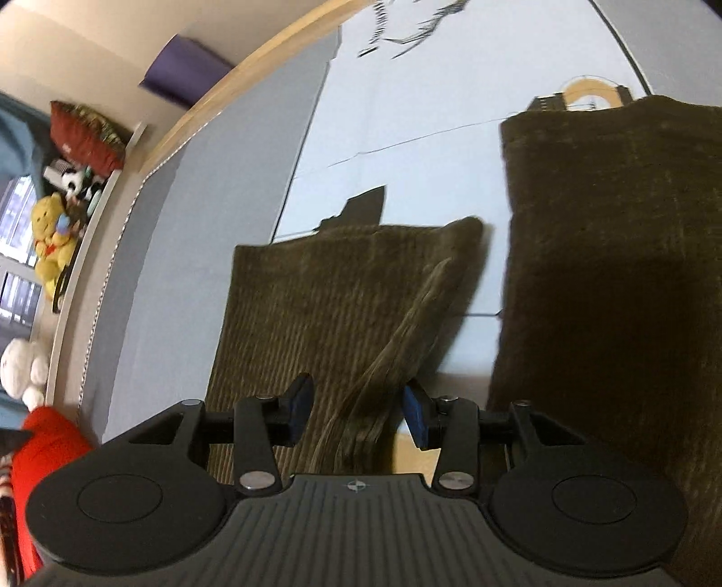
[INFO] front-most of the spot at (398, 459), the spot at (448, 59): spot at (398, 459)
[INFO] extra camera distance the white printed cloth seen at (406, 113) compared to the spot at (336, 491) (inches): 7.7
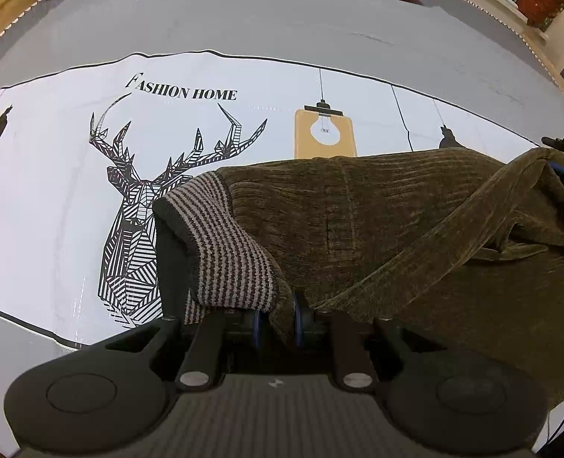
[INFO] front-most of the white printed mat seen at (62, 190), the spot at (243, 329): spot at (243, 329)
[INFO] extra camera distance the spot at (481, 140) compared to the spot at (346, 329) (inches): 8.6
